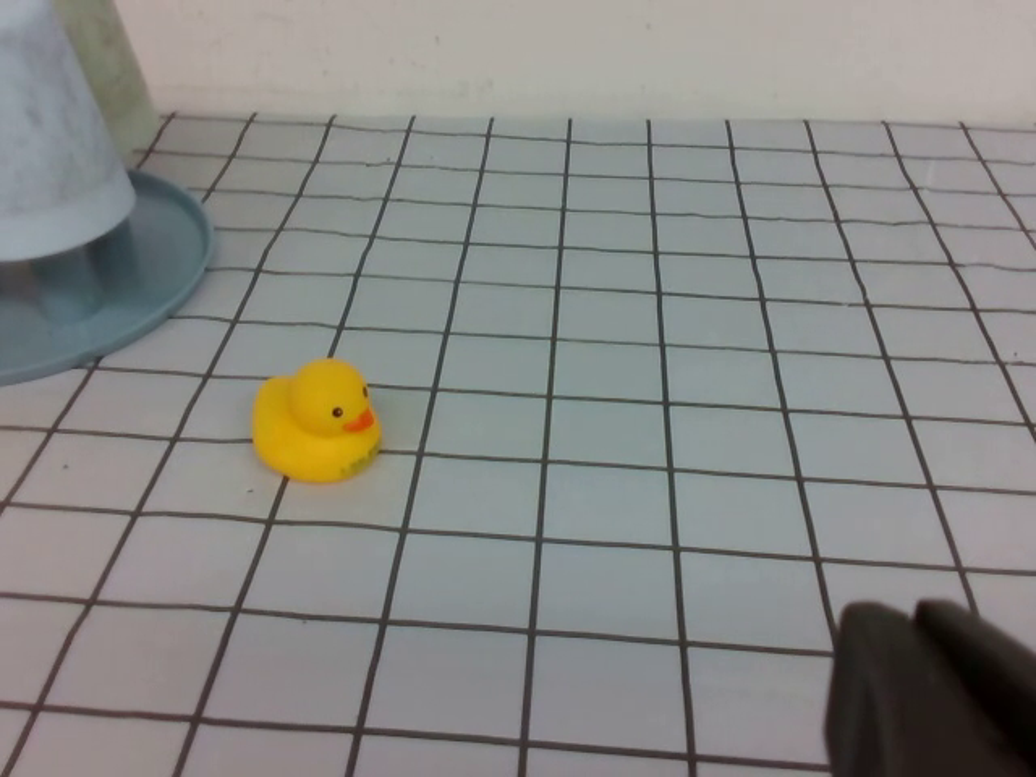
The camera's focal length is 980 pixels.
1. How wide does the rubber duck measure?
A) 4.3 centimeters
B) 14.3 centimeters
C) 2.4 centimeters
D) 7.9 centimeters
A
